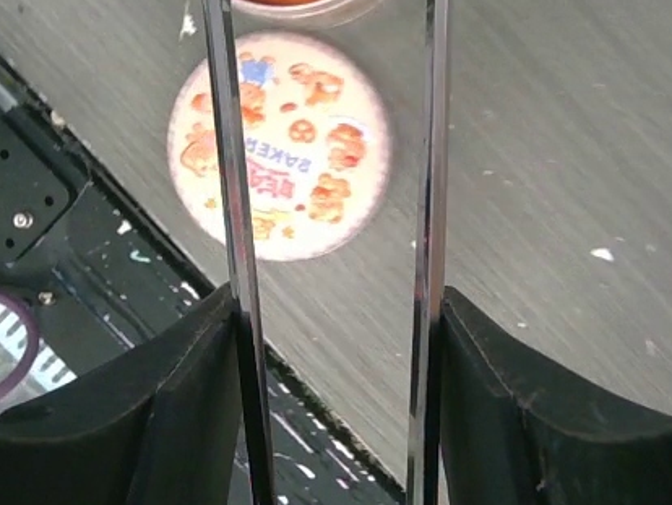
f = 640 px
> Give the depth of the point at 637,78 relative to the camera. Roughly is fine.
35 cm.
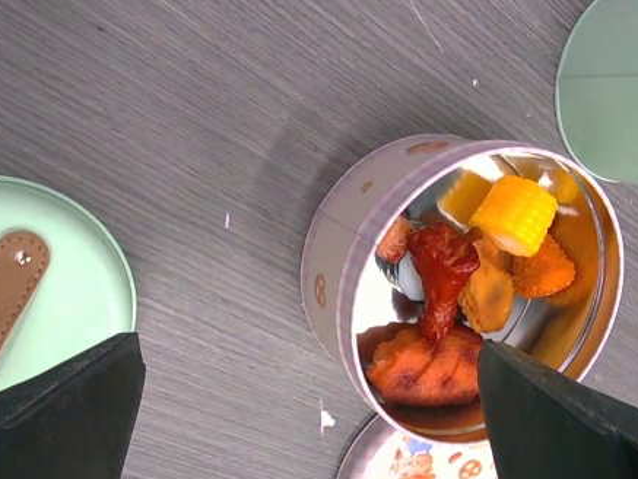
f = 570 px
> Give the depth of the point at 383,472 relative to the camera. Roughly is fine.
30 cm.
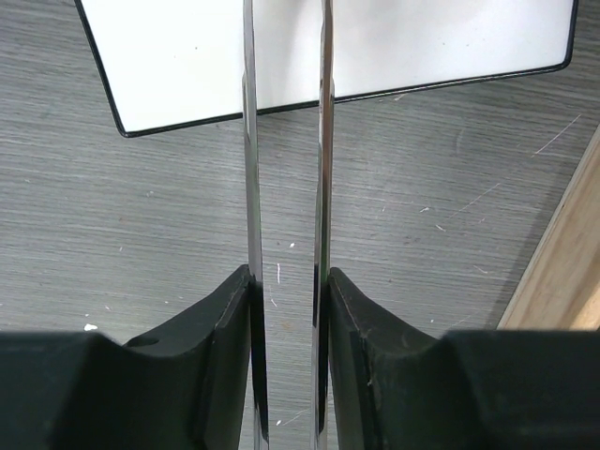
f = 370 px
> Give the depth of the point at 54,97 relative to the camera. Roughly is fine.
19 cm.
